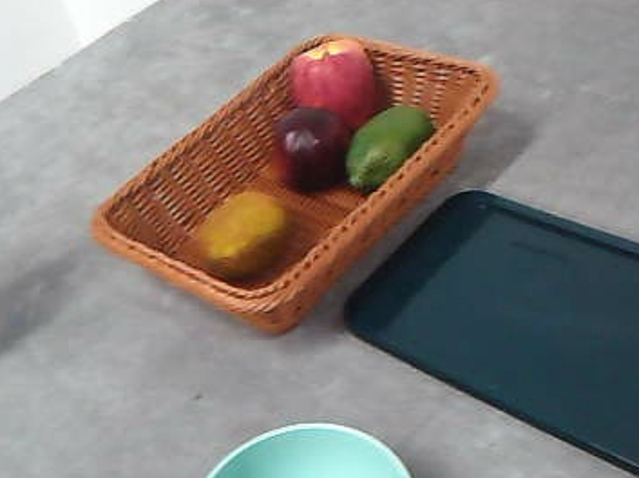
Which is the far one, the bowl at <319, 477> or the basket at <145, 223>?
The basket.
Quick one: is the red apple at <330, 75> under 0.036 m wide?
No.
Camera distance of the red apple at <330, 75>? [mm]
Approximately 638 mm.
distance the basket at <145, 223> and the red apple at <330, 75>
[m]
Approximately 0.185 m.
